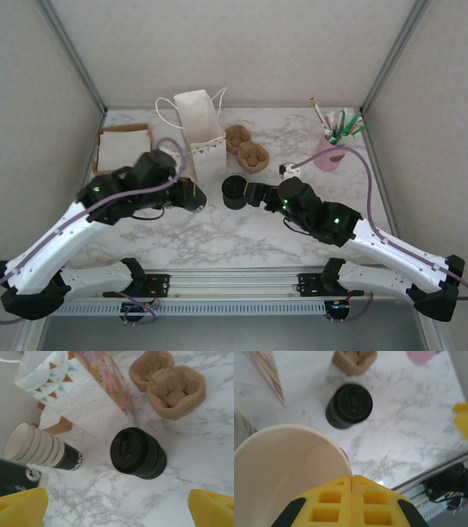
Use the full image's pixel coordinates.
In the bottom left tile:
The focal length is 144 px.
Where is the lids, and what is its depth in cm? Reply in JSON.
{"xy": [138, 452], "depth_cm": 24.1}
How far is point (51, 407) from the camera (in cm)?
28.1
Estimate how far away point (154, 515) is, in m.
0.29
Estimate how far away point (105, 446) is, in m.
0.44
